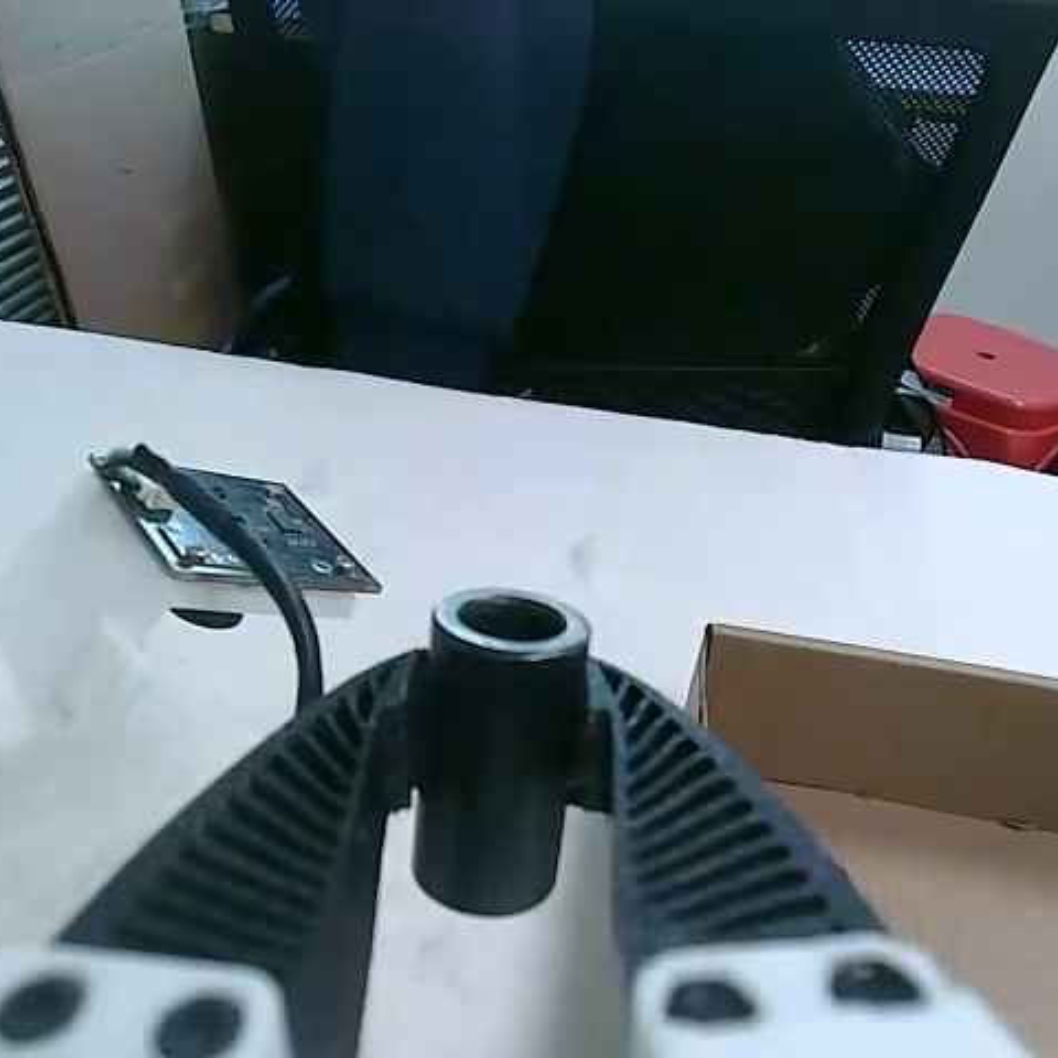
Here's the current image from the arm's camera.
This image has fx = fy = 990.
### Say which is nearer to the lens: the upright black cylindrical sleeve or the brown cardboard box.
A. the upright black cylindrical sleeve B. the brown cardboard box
A.

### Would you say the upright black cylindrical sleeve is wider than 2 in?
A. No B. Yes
A.

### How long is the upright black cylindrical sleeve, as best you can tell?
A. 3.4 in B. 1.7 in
B.

